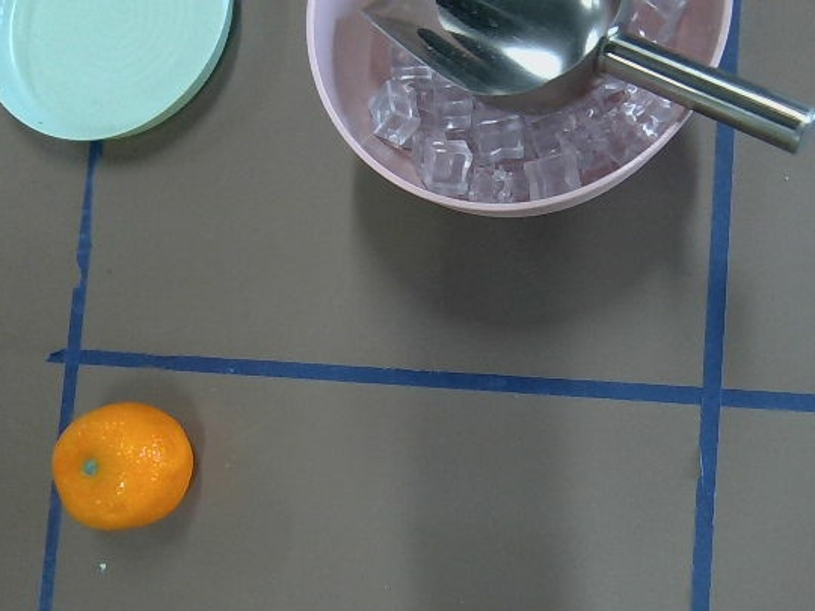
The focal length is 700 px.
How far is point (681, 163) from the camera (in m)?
0.403
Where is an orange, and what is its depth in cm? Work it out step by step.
Location: (123, 460)
Edge pixels: (113, 405), (133, 527)
Apparent span = √((133 − 113)² + (527 − 405)²) = 124 px
Actual span ≈ 7.2 cm
Distance = focal length × actual span ÷ apparent span = 700 × 7.2 ÷ 124 = 40.6 cm
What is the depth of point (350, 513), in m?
0.420
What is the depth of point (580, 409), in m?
0.402
